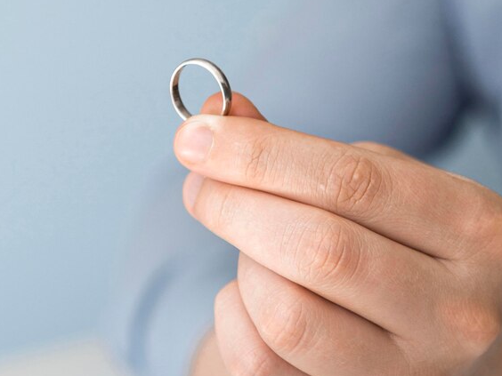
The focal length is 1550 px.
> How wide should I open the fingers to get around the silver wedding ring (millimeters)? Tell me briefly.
Approximately 21 mm.
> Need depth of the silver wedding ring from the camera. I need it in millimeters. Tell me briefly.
Its depth is about 535 mm.
